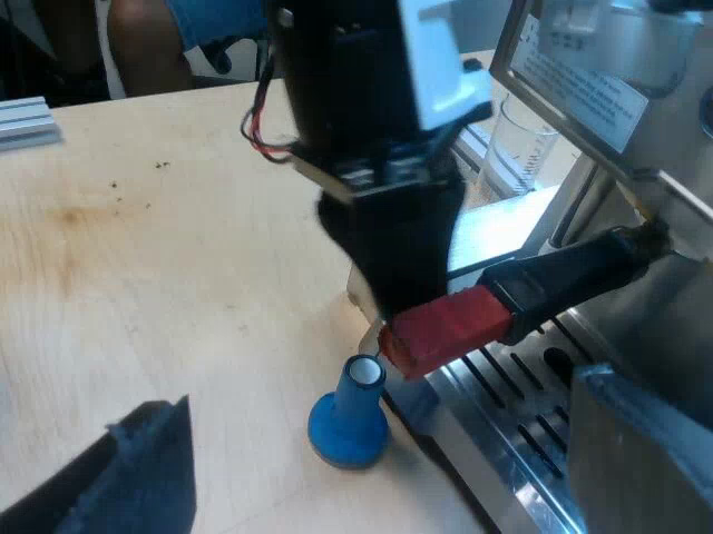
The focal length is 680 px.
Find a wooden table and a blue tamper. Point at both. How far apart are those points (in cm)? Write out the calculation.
Wooden table: at (167, 245), depth: about 51.8 cm
Blue tamper: at (351, 417), depth: about 40.0 cm
Difference across the image: about 17.8 cm
Depth difference = 51.8 - 40.0 = 11.8 cm
Straight-line distance = sqrt(difference across the image^2 + depth difference^2) = sqrt(17.8^2 + 11.8^2) = 21.4 cm
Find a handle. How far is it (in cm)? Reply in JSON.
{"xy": [579, 273], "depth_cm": 27.8}
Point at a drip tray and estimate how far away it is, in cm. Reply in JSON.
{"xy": [524, 389], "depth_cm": 41.3}
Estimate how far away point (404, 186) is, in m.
0.205
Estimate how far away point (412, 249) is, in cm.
24.9
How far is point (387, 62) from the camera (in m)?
0.212
